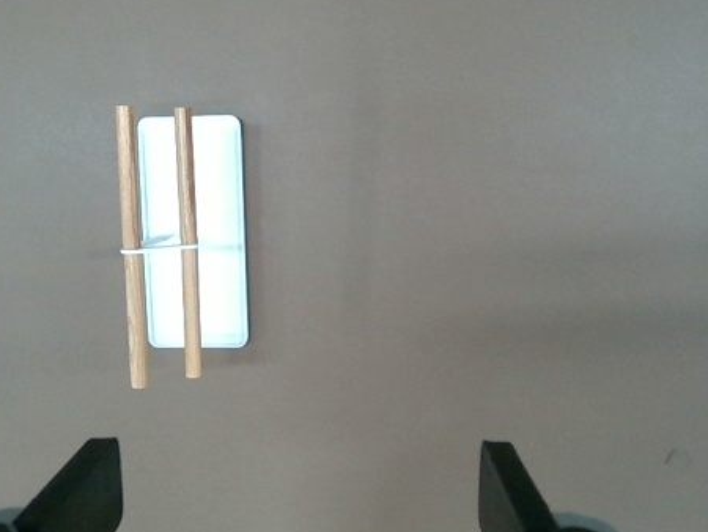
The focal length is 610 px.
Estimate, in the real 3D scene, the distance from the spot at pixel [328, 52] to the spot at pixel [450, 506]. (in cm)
Straight line: 49.6cm.
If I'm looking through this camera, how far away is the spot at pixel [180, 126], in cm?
I'd estimate 51.2cm.
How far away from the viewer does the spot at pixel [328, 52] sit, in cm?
The depth is 60.7cm.
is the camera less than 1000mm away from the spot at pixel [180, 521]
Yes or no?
yes
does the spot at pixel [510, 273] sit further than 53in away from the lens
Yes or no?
no
